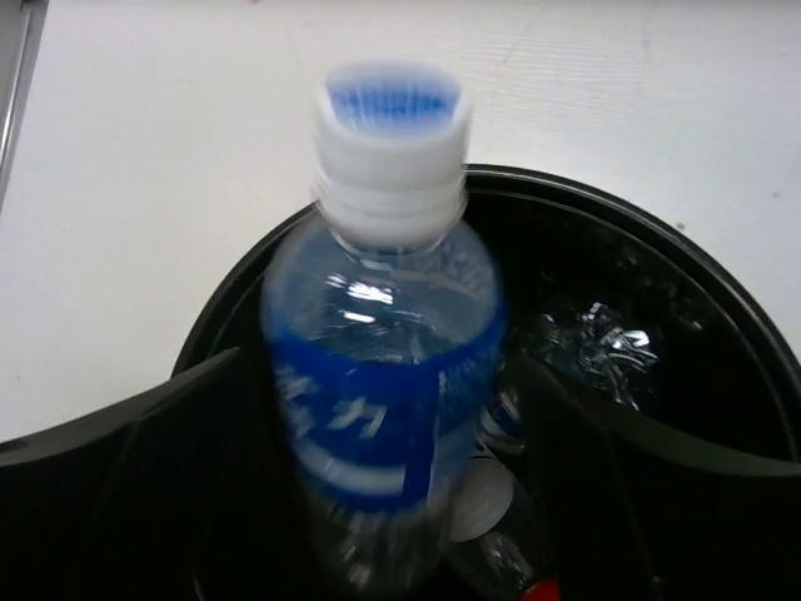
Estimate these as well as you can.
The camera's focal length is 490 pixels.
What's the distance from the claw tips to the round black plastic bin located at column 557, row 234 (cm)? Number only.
9.2
